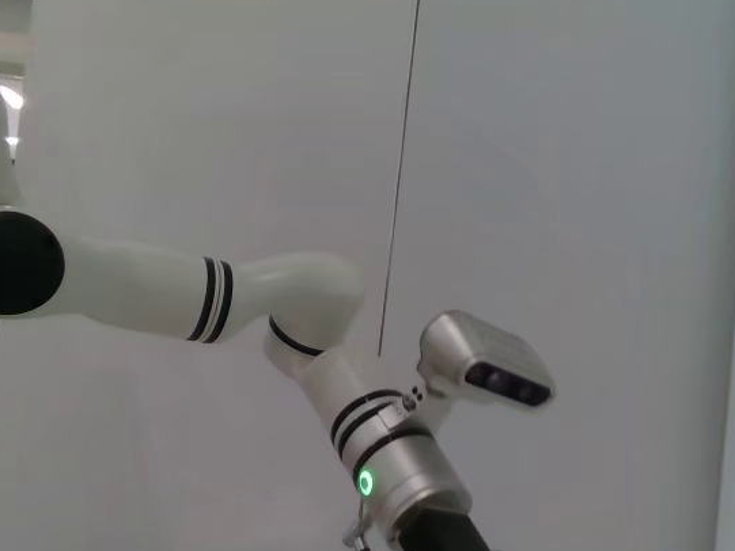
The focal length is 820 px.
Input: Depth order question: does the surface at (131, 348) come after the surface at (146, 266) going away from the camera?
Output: Yep.
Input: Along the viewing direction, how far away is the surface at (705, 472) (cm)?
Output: 81.7cm.
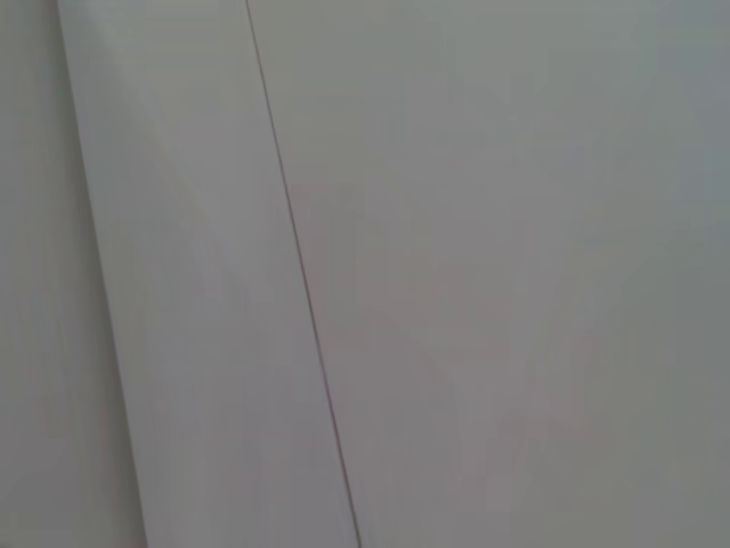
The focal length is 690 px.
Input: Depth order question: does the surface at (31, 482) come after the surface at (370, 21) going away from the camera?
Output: Yep.
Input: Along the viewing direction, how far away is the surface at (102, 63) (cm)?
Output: 81.1cm.
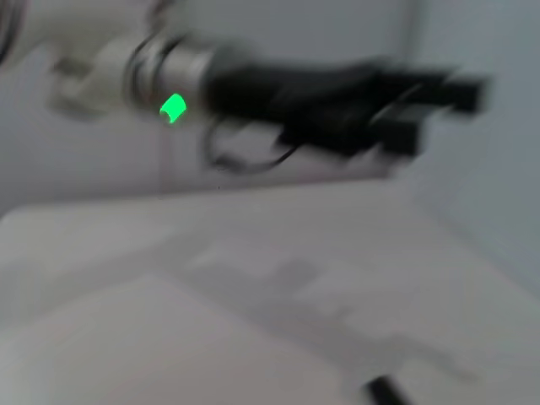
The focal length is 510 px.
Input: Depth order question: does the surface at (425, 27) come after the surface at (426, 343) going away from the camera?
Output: Yep.
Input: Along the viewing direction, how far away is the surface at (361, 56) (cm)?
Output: 71.1cm.
